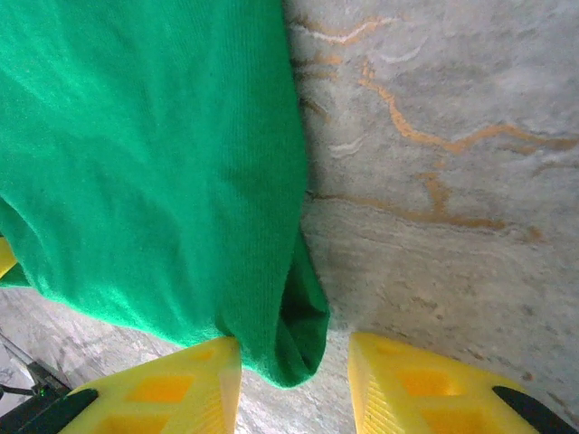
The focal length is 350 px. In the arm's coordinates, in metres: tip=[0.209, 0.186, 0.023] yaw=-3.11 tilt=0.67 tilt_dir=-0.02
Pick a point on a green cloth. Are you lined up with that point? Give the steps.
Green cloth: at (298, 348)
Spot straight below the gripper: (296, 349)
Error right in the picture ≈ -0.001 m
Error up in the picture ≈ -0.003 m
Picture right, in the arm's axes = (cos(yaw), sin(yaw)) = (cos(-3.11), sin(-3.11)) = (-1.000, -0.032)
Picture up, in the arm's axes = (-sin(yaw), cos(yaw)) = (0.032, -1.000)
Move = error right × picture right + error up × picture up = -0.001 × (-1.000, -0.032) + (-0.003) × (0.032, -1.000) = (0.001, 0.003) m
New position = tip + move = (0.209, 0.186) + (0.001, 0.003) = (0.210, 0.189) m
Length of the move = √(0.001² + 0.003²) = 0.003 m
Lined up (within 0.02 m)? 0.003 < 0.02, so yes
